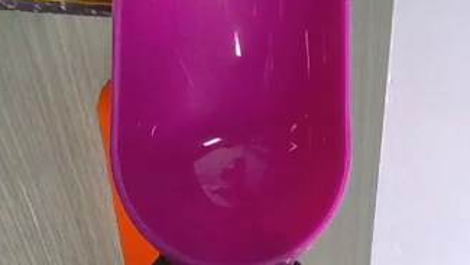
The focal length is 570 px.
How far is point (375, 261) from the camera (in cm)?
77.6
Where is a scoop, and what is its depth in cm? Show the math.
Position in the image: (232, 10)
Edges: (119, 195), (342, 195)
Span in pixels = 342 - 119 = 223 px
Actual span ≈ 5.1 cm
Depth = focal length · actual span / span in pixels = 570 · 5.1 / 223 = 13.0 cm
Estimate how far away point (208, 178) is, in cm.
14.1
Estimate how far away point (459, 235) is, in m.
0.659
